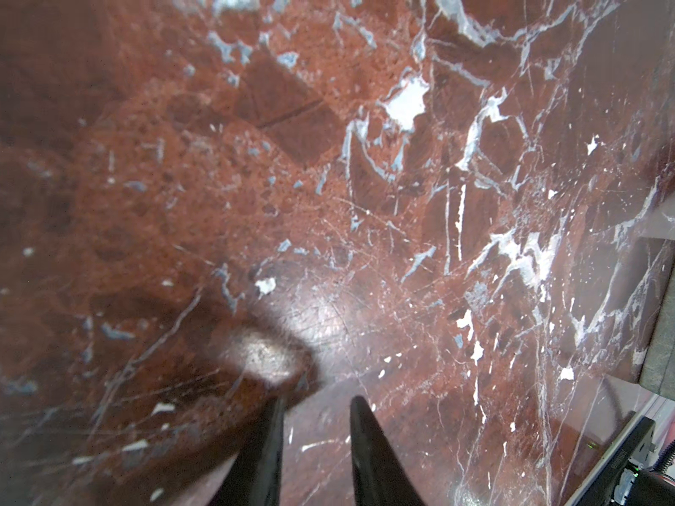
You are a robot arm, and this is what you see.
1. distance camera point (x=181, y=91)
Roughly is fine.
About 7 centimeters.
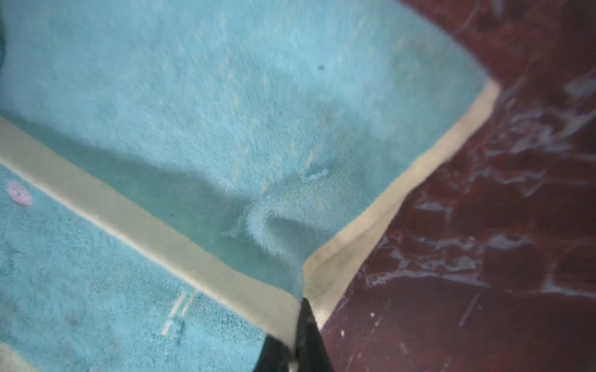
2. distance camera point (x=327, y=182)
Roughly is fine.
About 10 centimeters.
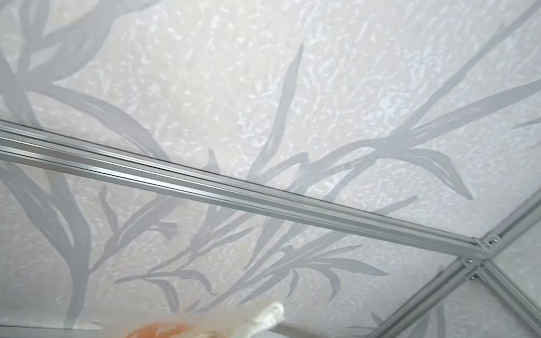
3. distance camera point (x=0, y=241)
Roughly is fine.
About 42 centimeters.
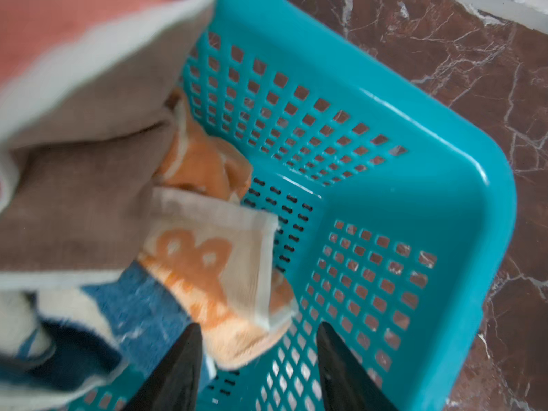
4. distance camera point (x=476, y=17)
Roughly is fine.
About 22 centimeters.
